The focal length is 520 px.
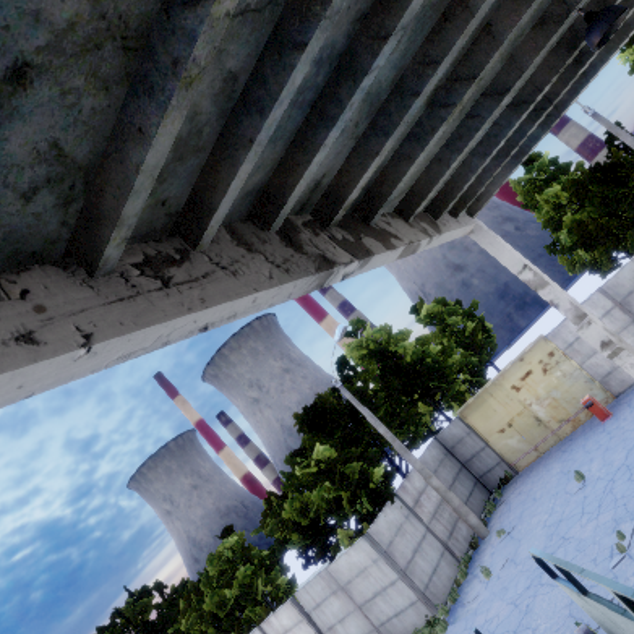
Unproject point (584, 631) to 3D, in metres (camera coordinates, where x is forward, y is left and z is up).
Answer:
(4.87, -2.43, -2.86)

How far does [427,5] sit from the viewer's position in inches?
179

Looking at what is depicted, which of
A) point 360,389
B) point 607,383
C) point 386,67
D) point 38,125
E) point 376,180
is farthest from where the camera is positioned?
point 360,389

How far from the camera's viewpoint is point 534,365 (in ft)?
77.4

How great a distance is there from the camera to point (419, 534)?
21176 mm

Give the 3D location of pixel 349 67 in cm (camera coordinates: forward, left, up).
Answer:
(422, -26, 206)

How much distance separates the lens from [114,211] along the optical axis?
116 inches

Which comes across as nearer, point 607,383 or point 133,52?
point 133,52

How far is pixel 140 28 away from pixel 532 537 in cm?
1959

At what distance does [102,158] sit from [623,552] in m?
14.7

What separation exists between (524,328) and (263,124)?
83428 millimetres

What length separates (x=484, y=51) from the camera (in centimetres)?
560

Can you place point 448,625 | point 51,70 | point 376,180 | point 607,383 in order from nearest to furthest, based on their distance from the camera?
point 51,70 < point 376,180 < point 448,625 < point 607,383

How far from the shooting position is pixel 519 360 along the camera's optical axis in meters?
23.8

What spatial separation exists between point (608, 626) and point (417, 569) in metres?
16.5

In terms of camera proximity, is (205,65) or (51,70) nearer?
(51,70)

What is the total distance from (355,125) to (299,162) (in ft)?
3.24

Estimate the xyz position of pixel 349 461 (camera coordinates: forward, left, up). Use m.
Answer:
(23.65, -1.44, -6.46)

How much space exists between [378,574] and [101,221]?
65.1 ft

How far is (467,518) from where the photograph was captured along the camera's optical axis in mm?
21867

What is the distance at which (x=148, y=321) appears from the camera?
3.17 meters

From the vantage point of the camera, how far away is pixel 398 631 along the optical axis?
19.8 meters

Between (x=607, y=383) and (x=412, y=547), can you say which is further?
(x=607, y=383)
